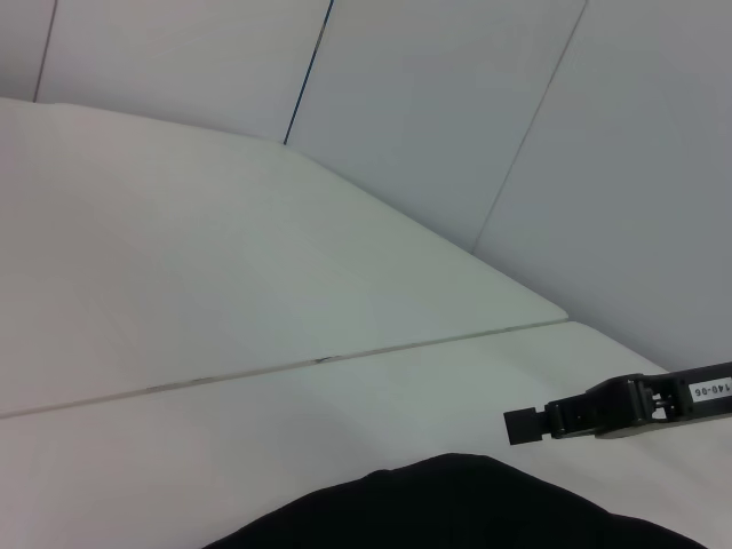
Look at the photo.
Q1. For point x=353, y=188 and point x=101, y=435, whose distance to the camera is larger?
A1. point x=353, y=188

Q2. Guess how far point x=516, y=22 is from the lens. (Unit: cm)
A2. 90.1

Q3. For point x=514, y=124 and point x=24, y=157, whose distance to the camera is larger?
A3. point x=514, y=124

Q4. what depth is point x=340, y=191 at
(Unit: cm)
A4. 99.0

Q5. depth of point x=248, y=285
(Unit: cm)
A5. 57.8

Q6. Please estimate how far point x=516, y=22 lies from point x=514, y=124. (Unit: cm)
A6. 12.8

